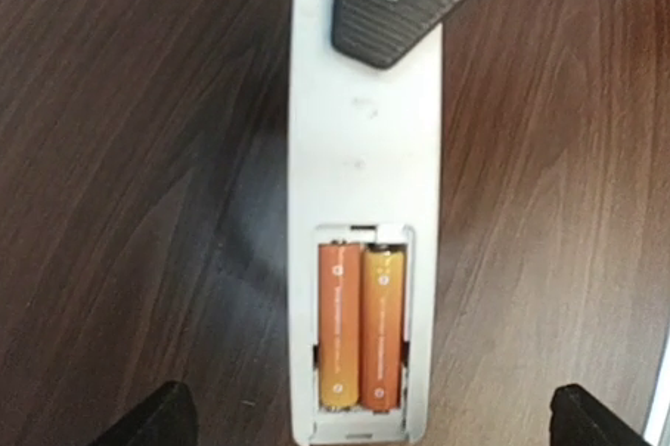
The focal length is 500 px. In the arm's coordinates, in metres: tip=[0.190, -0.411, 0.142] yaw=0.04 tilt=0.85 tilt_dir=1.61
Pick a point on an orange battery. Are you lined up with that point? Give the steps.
Orange battery: pixel (381, 316)
Spot straight below the gripper: (372, 408)
Error right in the image ≈ 0.002 m
Error up in the image ≈ 0.023 m
Image right, in the arm's axes = (cos(yaw), sin(yaw)) = (cos(0.04), sin(0.04)) = (0.999, 0.040)
Image up, in the arm's axes = (-sin(yaw), cos(yaw)) = (-0.040, 0.999)
Move = error right × image right + error up × image up = 0.002 × (0.999, 0.040) + 0.023 × (-0.040, 0.999) = (0.001, 0.023) m
New position = tip + move = (0.190, -0.411) + (0.001, 0.023) = (0.191, -0.388) m
Distance to move = √(0.001² + 0.023²) = 0.023 m
Lined up (within 0.02 m)? 0.023 ≥ 0.02, so no
